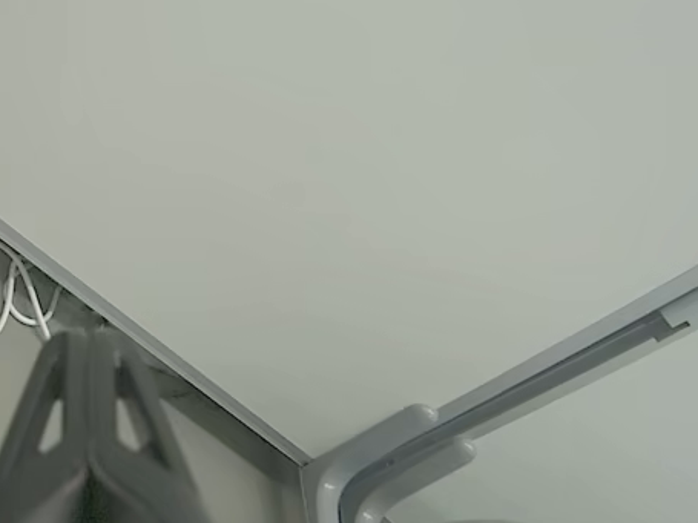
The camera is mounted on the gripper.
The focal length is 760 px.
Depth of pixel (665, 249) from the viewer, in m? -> 0.866 metres.
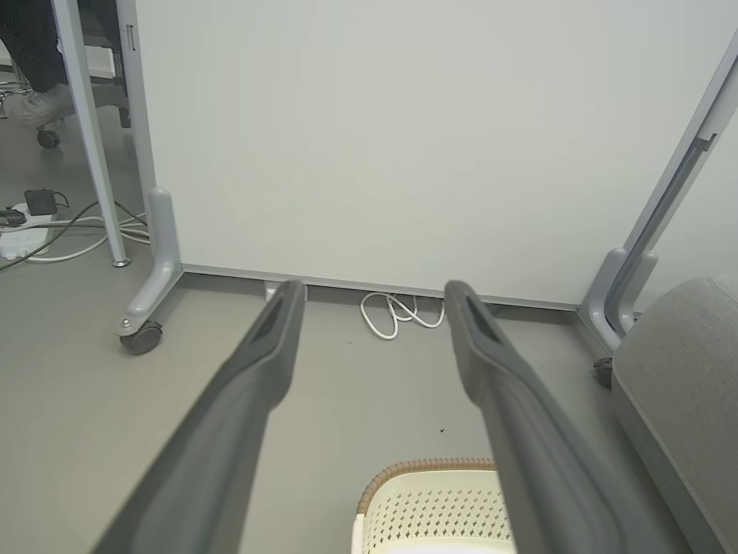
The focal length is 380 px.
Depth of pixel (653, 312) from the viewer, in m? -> 0.582 metres.
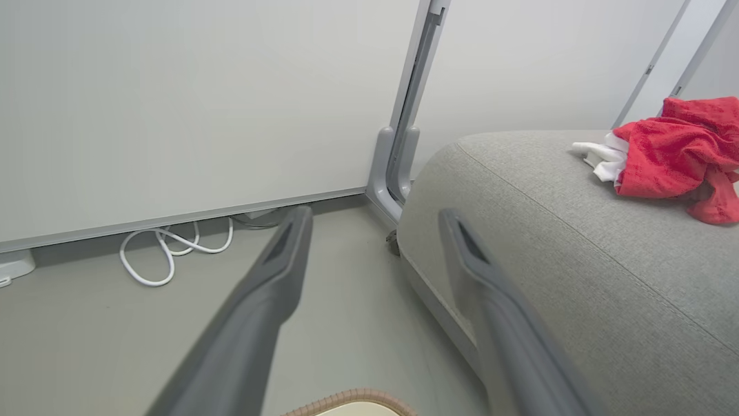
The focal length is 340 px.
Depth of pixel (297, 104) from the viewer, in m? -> 0.627 metres.
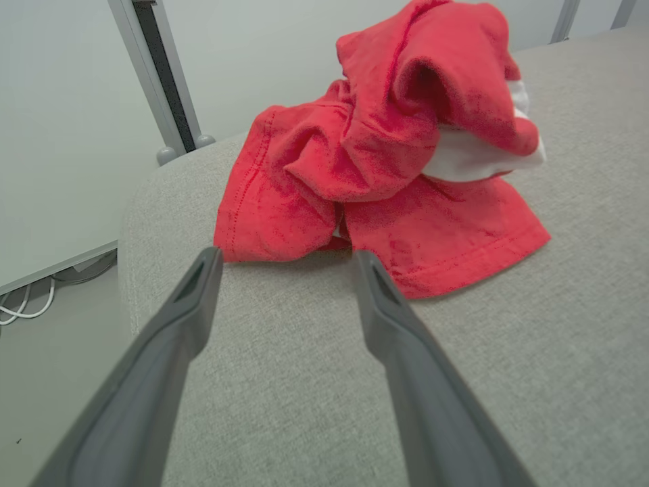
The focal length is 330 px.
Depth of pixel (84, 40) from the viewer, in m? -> 0.444 metres.
